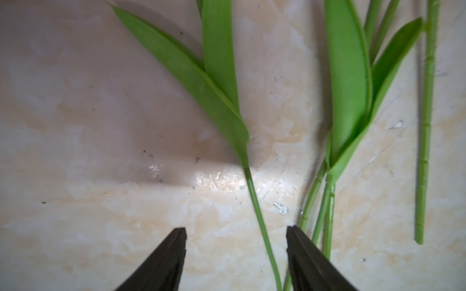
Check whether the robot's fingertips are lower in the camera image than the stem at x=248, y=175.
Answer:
yes
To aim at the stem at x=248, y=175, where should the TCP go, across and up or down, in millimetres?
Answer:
10 right, 10 up
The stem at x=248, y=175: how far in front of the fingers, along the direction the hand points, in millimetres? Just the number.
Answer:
41
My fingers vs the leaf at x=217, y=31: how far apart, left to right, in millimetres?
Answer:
10 left
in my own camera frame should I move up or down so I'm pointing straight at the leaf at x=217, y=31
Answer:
up
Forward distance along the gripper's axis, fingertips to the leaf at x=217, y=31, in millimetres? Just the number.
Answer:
43
